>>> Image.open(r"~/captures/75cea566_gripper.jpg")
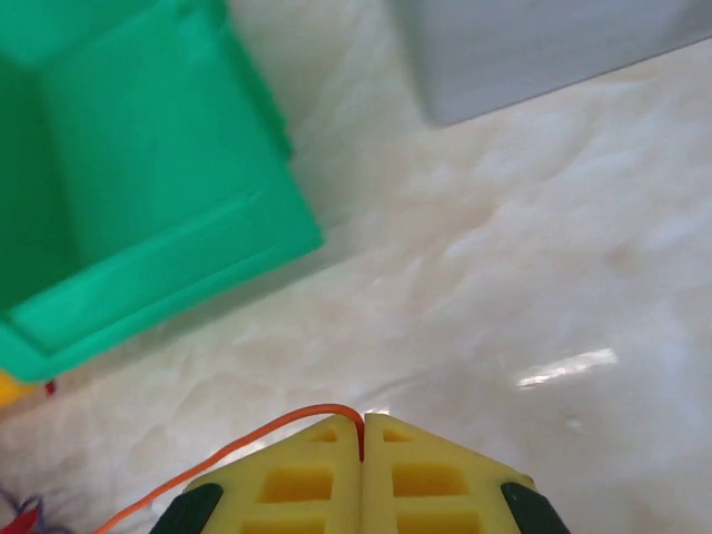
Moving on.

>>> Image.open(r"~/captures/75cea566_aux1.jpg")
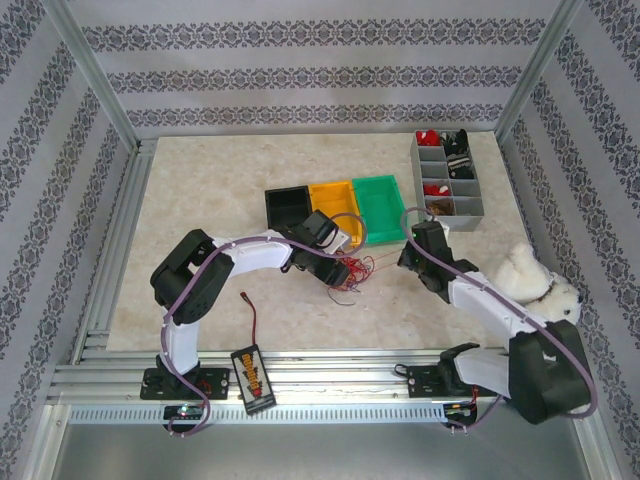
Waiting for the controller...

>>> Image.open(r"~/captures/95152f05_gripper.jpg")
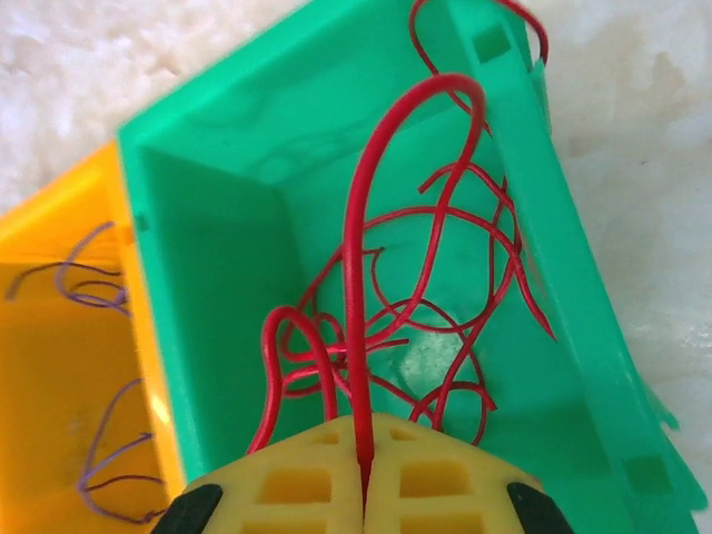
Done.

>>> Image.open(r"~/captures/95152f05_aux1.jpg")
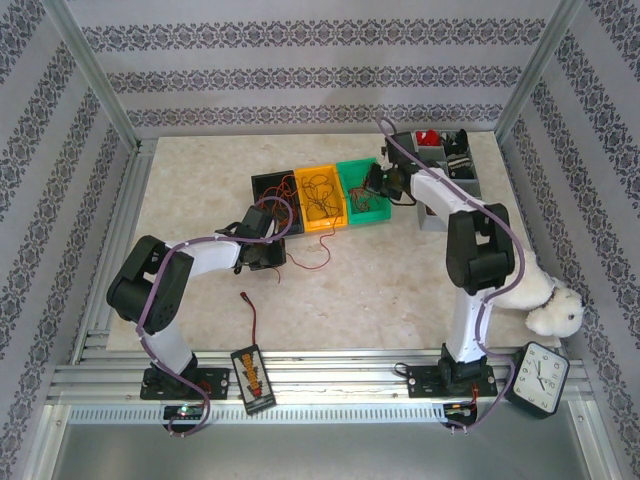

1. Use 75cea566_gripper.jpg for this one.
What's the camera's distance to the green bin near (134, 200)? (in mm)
Roughly 198 mm from the viewpoint.
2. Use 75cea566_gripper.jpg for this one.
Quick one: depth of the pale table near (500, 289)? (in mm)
Depth: 156 mm.
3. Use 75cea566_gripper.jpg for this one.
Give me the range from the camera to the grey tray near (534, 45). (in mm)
I'd estimate 139 mm.
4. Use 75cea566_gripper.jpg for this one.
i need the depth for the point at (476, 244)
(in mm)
The depth is 162 mm.
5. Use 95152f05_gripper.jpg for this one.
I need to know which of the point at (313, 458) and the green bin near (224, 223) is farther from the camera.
The green bin near (224, 223) is the more distant one.
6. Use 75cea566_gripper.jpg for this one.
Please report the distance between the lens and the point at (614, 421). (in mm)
I'd say 139 mm.
